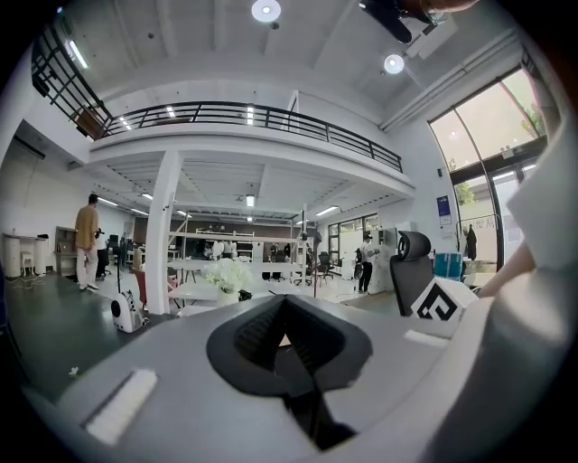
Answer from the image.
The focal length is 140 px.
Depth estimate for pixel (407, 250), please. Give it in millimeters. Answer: 565 mm
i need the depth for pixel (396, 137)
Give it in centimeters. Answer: 329.1 cm
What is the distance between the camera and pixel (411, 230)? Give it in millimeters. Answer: 2848 mm
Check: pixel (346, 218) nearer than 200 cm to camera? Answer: no
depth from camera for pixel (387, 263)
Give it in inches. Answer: 133.9 in
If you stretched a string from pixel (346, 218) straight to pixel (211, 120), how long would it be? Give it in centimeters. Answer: 577.6 cm
